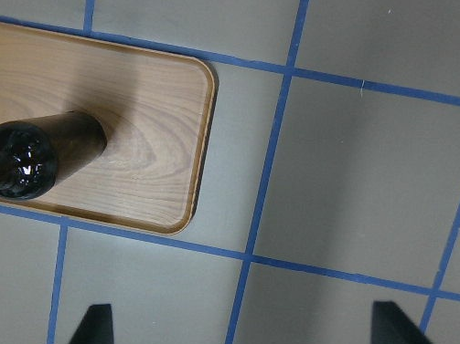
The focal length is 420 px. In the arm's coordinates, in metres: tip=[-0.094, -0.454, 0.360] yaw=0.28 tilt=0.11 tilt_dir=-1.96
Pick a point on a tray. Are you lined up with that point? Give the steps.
Tray: pixel (150, 98)
Spot straight below the gripper: (237, 151)
Offset right in the image ≈ -0.104 m
Offset up in the image ≈ 0.066 m
Image right, in the arm's axes = (cos(yaw), sin(yaw)) = (cos(0.28), sin(0.28)) = (0.961, 0.276)
Image up, in the arm's axes = (-sin(yaw), cos(yaw)) = (-0.276, 0.961)
Move = offset right * image right + offset up * image up = -0.104 * (0.961, 0.276) + 0.066 * (-0.276, 0.961) = (-0.118, 0.035) m
Goal = tip + move = (-0.094, -0.454) + (-0.118, 0.035) = (-0.212, -0.419) m
Length of the move = sqrt((-0.118)^2 + 0.035^2) = 0.123 m
Lined up (within 0.02 m)? 0.123 >= 0.02, so no
